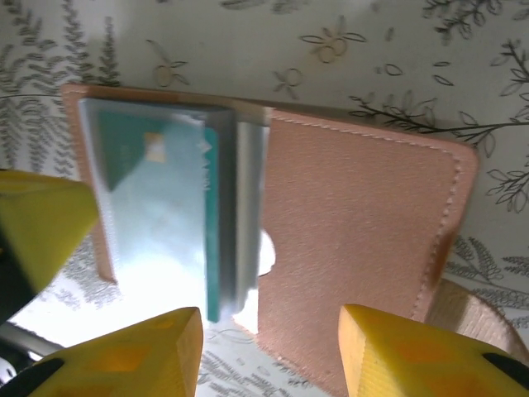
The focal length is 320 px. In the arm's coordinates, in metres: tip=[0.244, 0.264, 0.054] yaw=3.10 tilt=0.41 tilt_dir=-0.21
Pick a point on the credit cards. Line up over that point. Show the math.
Credit cards: at (157, 190)
Going straight down, the gripper lands at: (298, 272)
Gap right in the image ~ -0.056 m
Gap up in the image ~ 0.026 m
Image right, in the arm's axes = (cos(yaw), sin(yaw)) = (cos(3.10), sin(3.10)) = (-0.999, 0.042)
Image up, in the arm's axes = (-sin(yaw), cos(yaw)) = (-0.042, -0.999)
Move = gap right * image right + gap up * image up = -0.056 * (-0.999, 0.042) + 0.026 * (-0.042, -0.999) = (0.055, -0.028) m
Target = tip + move = (0.244, 0.264) + (0.055, -0.028) = (0.299, 0.236) m
Distance to move = sqrt(0.055**2 + (-0.028)**2) = 0.062 m
Lined up before the move (within 0.02 m)? 0.062 >= 0.02, so no
